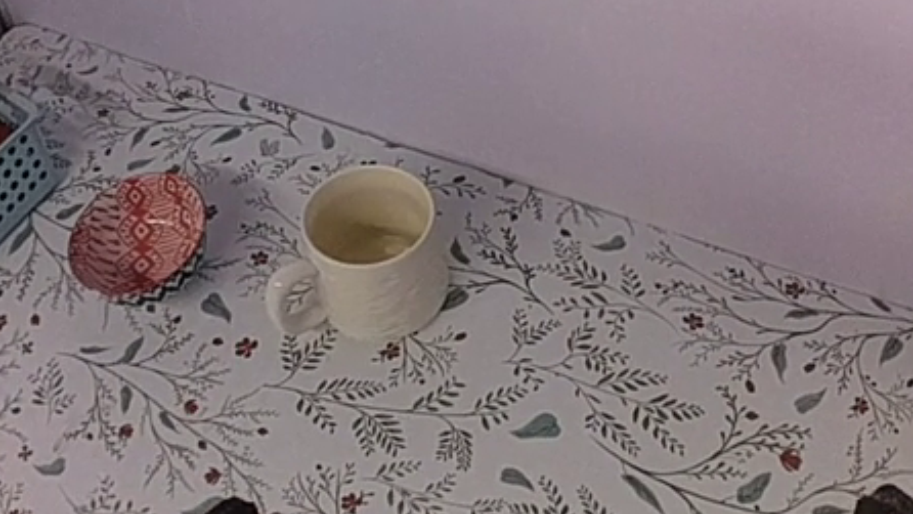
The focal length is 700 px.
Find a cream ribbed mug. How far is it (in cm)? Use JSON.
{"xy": [371, 279], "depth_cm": 42.4}
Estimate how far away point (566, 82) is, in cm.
50.4
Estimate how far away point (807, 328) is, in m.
0.506
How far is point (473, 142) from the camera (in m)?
0.582
